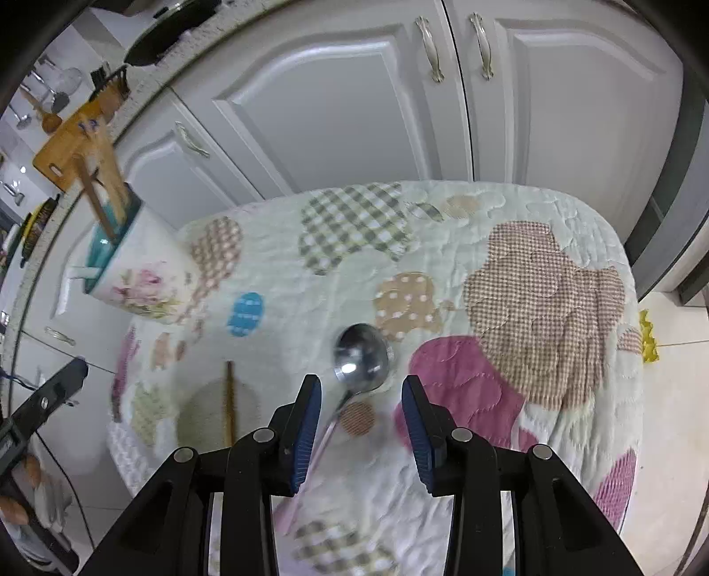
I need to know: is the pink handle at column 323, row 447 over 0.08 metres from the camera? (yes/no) yes
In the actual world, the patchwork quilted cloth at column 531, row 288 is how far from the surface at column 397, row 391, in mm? 109
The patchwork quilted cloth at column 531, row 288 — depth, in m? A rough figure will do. 0.15
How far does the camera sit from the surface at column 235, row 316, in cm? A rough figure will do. 23
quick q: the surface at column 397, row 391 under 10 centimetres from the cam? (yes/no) no
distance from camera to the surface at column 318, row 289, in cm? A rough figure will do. 21
